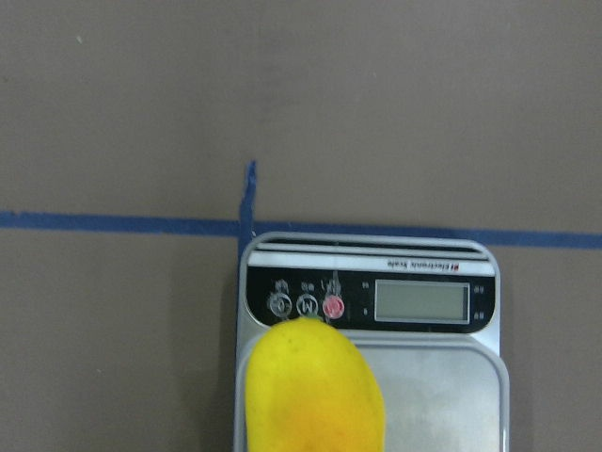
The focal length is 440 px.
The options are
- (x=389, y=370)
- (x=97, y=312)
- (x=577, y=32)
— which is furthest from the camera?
(x=577, y=32)

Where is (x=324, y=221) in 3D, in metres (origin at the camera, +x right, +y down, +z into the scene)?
(0.014, -0.004, 0.265)

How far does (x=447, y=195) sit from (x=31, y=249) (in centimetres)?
25.0

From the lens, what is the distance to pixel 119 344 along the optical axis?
25.4 centimetres

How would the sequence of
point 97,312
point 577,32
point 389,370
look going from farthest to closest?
point 577,32 → point 97,312 → point 389,370

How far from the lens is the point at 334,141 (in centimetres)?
26.8

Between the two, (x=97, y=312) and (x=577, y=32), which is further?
(x=577, y=32)

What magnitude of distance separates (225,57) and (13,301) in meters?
0.189

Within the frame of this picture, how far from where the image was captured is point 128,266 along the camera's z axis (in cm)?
25.6

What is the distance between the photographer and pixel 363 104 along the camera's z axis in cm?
27.0

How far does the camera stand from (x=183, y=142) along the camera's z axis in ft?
0.860

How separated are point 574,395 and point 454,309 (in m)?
0.104

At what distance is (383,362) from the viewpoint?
234 mm

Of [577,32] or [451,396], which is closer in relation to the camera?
[451,396]

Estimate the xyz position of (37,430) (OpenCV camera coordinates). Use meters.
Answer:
(-0.151, 0.116, 0.249)

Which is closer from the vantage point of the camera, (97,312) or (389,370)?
(389,370)

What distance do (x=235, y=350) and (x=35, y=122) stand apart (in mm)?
178

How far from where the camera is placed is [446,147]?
27.2 cm

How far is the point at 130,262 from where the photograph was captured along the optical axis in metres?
0.257

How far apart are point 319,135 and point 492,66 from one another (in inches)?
4.70

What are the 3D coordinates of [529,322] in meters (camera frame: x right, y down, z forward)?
(0.139, 0.057, 0.267)

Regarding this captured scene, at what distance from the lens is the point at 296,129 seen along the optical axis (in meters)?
0.267

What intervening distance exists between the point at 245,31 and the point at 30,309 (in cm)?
20.8
